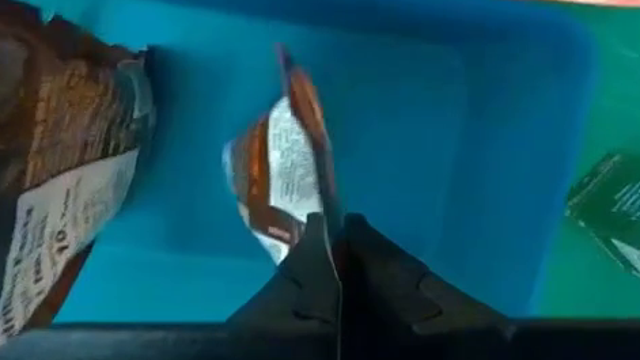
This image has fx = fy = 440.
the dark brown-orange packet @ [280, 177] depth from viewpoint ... 13.1 centimeters
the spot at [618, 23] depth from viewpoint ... 21.2 centimeters
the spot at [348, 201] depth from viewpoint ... 20.9 centimeters
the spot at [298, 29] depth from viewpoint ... 18.6 centimeters
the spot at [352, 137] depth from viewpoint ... 20.2 centimeters
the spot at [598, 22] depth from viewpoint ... 21.0 centimeters
